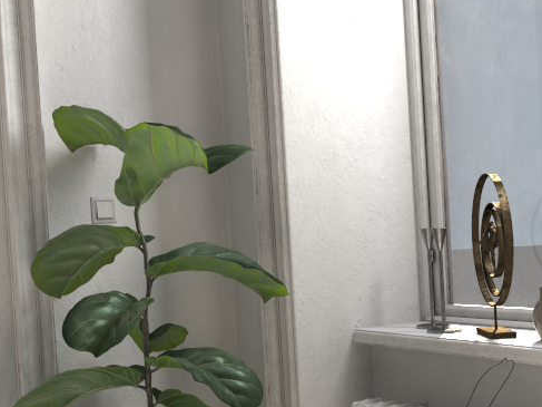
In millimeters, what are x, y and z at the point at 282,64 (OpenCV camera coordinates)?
(31, -400, 2884)

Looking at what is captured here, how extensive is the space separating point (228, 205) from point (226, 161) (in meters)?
0.85

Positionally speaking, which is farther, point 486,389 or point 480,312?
point 480,312

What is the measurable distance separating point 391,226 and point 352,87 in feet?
1.44

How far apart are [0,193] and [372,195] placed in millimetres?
1106

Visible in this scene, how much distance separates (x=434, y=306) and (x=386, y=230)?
283 millimetres

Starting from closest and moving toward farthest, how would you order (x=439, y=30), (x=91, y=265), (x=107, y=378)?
(x=107, y=378) < (x=91, y=265) < (x=439, y=30)

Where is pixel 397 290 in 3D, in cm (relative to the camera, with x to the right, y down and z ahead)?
(39, 27, 305)

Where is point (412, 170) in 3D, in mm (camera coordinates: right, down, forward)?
(438, -102, 3105)

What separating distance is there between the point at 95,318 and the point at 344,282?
0.85 m

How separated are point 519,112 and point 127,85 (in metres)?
1.16

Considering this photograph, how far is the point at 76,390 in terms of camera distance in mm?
2602

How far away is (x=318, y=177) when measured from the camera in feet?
9.61

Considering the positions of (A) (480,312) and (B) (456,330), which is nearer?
(B) (456,330)

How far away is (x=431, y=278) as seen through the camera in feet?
9.47

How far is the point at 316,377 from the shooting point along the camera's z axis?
2.89 meters

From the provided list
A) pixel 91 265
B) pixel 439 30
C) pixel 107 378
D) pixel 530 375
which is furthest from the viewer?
pixel 439 30

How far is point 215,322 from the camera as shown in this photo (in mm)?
3138

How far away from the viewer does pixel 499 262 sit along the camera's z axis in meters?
2.52

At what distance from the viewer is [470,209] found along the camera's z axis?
116 inches

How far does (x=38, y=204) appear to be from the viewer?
2837mm

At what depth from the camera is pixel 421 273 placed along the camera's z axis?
10.1ft

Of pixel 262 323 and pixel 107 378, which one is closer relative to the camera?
pixel 107 378
